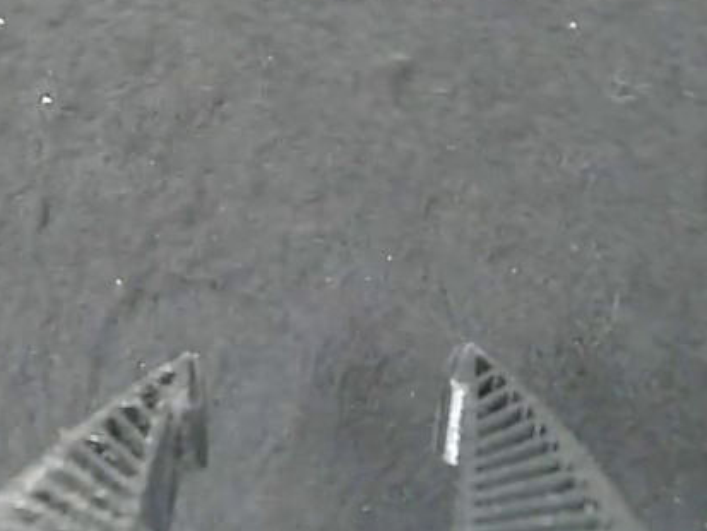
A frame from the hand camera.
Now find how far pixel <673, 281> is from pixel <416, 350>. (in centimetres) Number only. 5.7
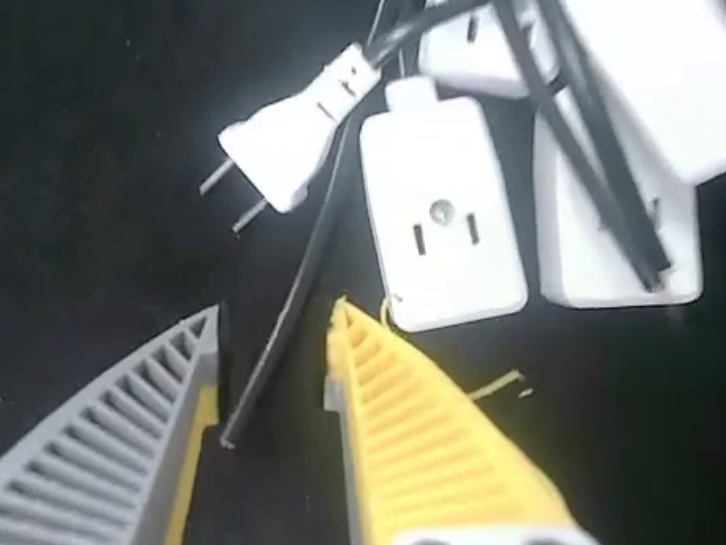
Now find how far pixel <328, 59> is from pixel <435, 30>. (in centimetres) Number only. 3.0
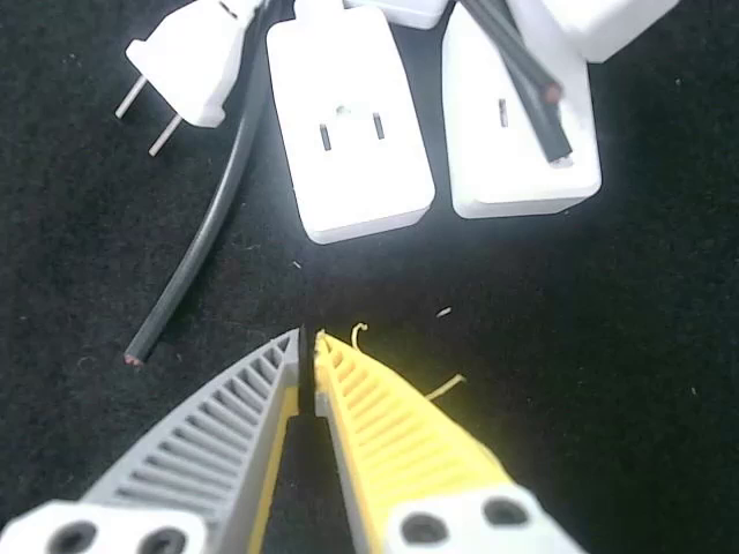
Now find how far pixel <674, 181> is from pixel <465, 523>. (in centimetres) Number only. 11.2
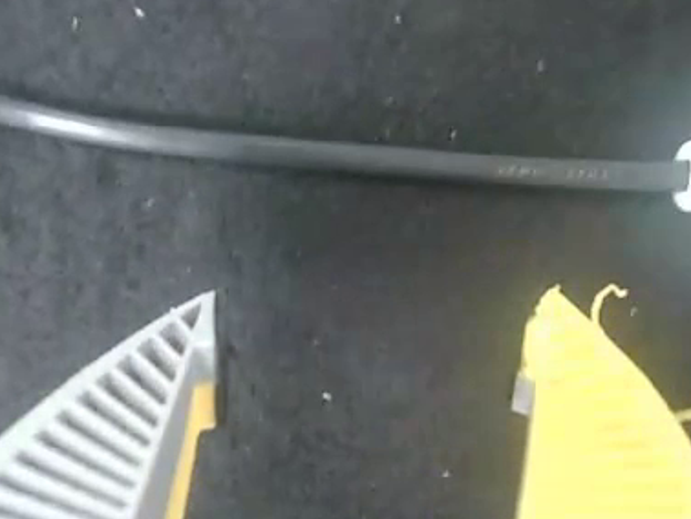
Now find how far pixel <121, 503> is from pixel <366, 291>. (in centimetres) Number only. 7.1
